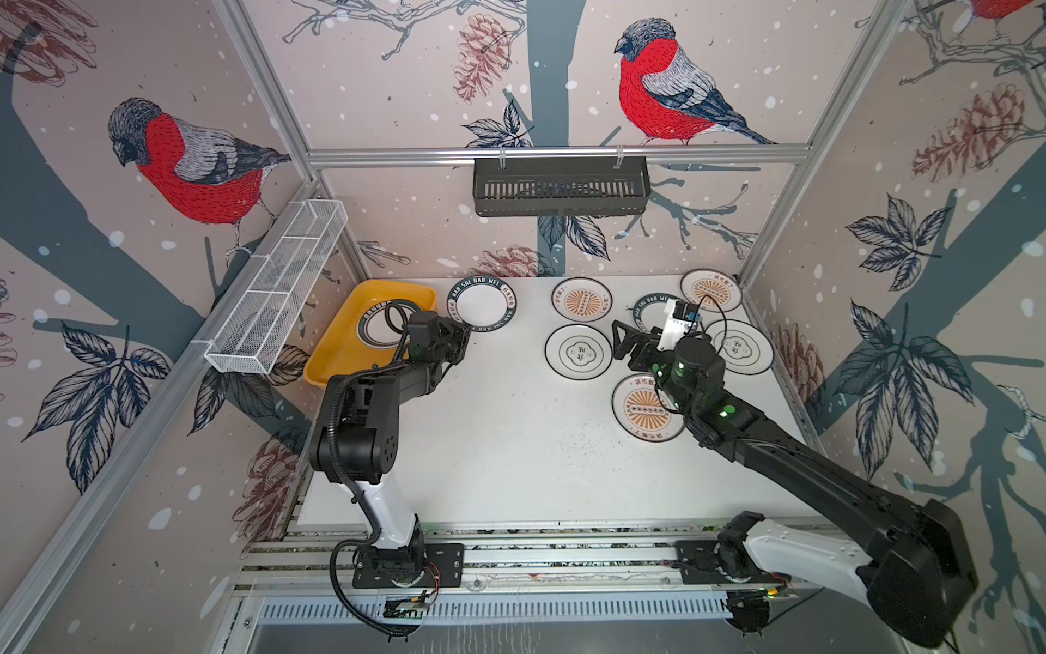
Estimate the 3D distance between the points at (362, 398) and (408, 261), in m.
0.729
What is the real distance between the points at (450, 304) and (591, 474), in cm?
52.8
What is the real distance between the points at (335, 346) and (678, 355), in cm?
86.2
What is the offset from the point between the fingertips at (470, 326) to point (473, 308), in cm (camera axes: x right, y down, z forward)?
0.1, -4.6, 3.7
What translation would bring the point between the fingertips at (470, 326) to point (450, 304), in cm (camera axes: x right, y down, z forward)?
-5.5, -5.5, 2.2
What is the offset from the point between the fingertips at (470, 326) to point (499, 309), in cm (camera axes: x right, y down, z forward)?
7.0, -4.3, 3.6
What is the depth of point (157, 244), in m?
0.605
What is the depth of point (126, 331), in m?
0.553
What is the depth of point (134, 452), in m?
0.523
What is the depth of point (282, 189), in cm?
93.7
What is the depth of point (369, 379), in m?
0.557
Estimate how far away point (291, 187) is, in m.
0.935
